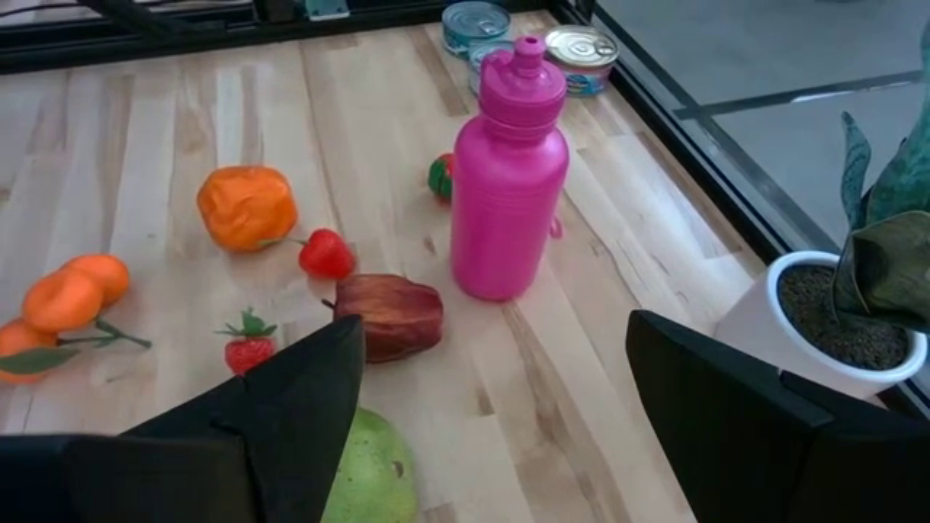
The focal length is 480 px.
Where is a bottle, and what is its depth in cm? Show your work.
Pixel: (512, 147)
Edges: (454, 166), (565, 170)
Size in the image = √((565 − 454)² + (170 − 166)²) = 111 px
True size ≈ 6.6 cm
Depth = focal length × true size ÷ size in the image = 480 × 6.6 ÷ 111 = 28.5 cm
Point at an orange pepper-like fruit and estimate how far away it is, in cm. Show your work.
Pixel: (247, 205)
Edges: (204, 220), (291, 192)
Size in the image = √((291 − 204)² + (220 − 192)²) = 91 px
True size ≈ 6.7 cm
Depth = focal length × true size ÷ size in the image = 480 × 6.7 ÷ 91 = 35.3 cm
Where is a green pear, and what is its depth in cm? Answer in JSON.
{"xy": [372, 494], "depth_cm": 23.3}
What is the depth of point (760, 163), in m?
1.81
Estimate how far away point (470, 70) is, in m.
0.54
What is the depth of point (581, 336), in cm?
36.4
